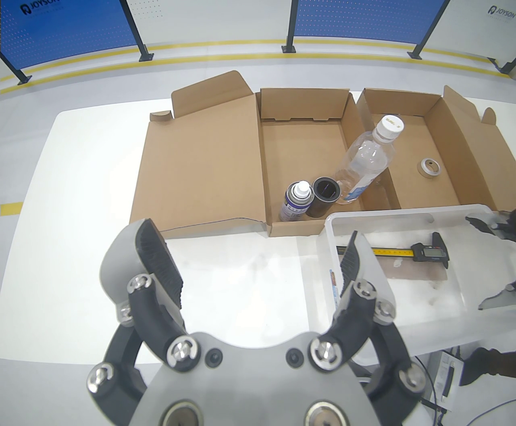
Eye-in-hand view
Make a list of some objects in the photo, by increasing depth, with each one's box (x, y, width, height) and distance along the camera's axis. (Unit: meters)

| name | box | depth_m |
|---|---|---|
| clear plastic bottle | [333, 115, 71, 89] | 0.269 |
| spray can | [280, 181, 34, 40] | 0.290 |
| black cylindrical container | [306, 177, 35, 40] | 0.340 |
| black digital caliper | [337, 232, 112, 37] | 0.347 |
| cardboard box | [131, 71, 381, 167] | 0.375 |
| tape roll | [417, 158, 24, 21] | 0.430 |

